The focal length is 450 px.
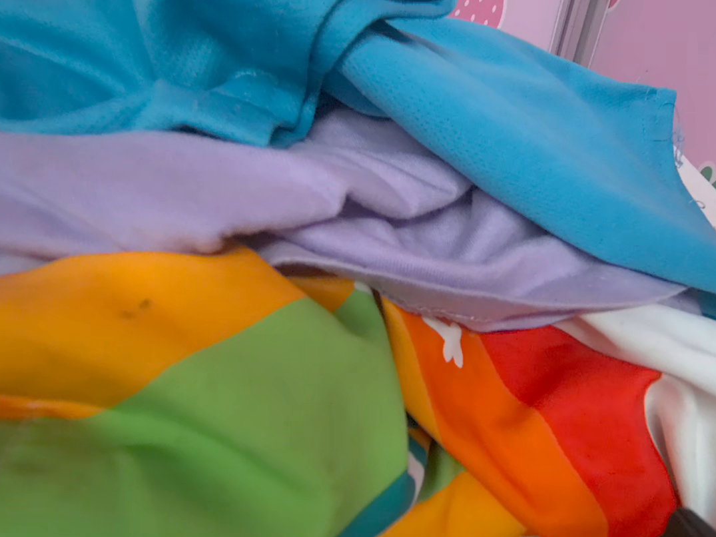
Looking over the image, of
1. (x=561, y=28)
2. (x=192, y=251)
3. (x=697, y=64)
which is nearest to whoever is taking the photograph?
(x=192, y=251)

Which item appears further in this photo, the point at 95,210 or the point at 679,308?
the point at 679,308

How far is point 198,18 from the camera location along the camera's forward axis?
11.2 centimetres

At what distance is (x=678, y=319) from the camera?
0.364ft

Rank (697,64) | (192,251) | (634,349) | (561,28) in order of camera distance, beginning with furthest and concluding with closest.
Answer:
(561,28) > (697,64) > (634,349) > (192,251)

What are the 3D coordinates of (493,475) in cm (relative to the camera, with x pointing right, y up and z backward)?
(3.3, -4.8, -10.4)

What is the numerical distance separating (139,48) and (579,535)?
160 millimetres

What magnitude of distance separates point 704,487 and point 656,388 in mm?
31

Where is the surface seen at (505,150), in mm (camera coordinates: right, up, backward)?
(37, 27, -107)

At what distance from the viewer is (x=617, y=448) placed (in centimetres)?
11.3

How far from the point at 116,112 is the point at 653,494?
168 mm

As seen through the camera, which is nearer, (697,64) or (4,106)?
(4,106)

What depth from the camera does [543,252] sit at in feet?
0.367

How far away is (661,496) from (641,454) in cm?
1.6

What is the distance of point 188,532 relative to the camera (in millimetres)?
67

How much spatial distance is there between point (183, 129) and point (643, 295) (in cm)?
12.2

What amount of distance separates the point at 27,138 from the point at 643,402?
0.163 meters

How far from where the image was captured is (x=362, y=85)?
11.2 centimetres

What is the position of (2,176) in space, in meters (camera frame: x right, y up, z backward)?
(-0.066, 0.016, -0.101)

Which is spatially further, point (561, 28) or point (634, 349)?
point (561, 28)

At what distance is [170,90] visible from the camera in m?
0.115

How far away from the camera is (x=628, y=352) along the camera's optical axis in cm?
11.5

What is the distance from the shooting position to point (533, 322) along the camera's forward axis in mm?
120
